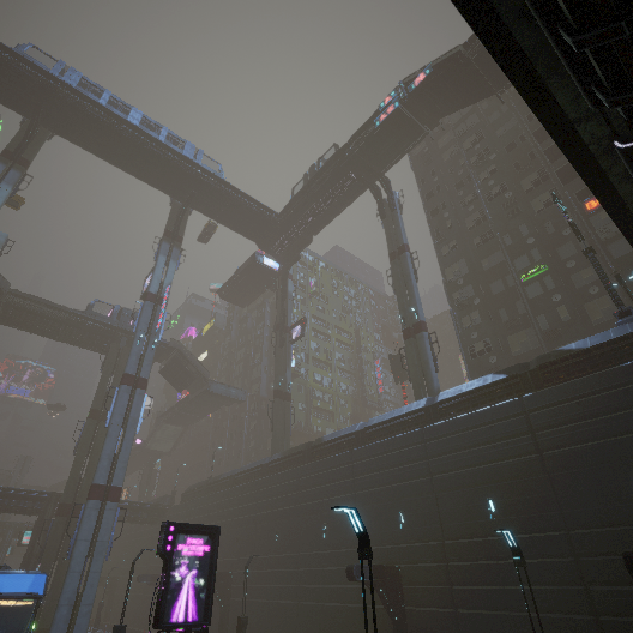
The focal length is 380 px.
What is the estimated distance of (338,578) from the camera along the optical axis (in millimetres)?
23884

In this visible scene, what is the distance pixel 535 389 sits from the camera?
19740mm

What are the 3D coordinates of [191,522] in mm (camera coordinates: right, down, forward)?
(-13652, 22290, 40727)

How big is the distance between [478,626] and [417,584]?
353cm

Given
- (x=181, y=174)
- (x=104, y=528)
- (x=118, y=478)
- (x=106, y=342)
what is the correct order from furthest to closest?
1. (x=106, y=342)
2. (x=181, y=174)
3. (x=118, y=478)
4. (x=104, y=528)

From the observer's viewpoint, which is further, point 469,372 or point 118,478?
point 469,372

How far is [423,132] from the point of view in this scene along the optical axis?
38.9 m

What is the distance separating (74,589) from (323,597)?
16.1 meters

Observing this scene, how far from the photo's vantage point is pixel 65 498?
3404cm

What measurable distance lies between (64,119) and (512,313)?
1792 inches

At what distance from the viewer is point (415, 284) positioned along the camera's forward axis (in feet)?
114

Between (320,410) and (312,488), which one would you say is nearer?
(312,488)

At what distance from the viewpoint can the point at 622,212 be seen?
1036 centimetres

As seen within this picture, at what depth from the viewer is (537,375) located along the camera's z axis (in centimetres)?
1990

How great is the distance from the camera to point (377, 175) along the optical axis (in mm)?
41764

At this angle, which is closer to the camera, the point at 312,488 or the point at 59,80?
the point at 312,488

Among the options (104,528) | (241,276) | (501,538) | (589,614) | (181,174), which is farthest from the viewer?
(241,276)

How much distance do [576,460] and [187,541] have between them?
54.1 ft

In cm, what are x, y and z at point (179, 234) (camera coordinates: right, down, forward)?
(-1591, -945, 4370)

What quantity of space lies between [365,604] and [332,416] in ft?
184

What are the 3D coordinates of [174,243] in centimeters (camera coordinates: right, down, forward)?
(-1606, -814, 4258)

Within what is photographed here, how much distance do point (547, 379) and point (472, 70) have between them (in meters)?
26.3

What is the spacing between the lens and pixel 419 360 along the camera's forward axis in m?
31.5
